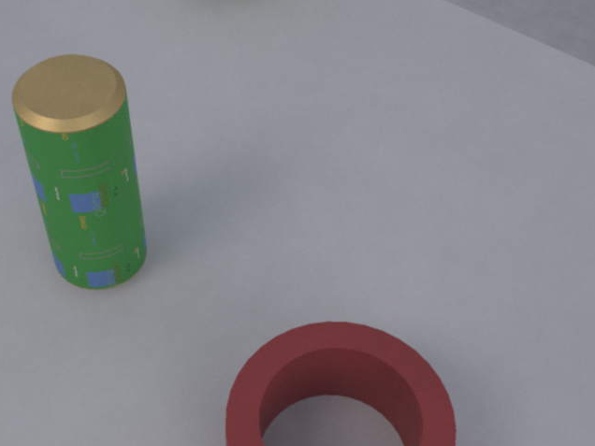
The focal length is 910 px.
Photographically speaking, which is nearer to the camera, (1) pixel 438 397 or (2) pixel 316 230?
(1) pixel 438 397

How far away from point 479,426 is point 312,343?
10.3 cm

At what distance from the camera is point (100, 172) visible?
44.0 cm

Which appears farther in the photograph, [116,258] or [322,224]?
[322,224]

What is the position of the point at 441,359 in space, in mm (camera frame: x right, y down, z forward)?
(79, 75, 498)

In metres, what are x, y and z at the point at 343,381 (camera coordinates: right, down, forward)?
(0.024, 0.082, 0.469)

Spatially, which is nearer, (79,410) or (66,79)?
(66,79)

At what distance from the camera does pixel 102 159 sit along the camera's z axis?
1.426 feet

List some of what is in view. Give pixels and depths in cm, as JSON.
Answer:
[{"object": "can", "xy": [83, 167], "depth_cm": 43.3}]

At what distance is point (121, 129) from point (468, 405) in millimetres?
230

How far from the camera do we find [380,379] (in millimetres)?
453

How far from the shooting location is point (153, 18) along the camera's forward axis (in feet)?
2.196

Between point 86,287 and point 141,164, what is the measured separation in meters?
0.102

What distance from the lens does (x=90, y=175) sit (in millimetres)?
438

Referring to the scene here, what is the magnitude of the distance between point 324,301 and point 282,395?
0.077m

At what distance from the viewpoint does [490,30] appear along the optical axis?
0.679 metres

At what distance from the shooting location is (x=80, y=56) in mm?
440

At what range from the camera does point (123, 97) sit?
429 millimetres
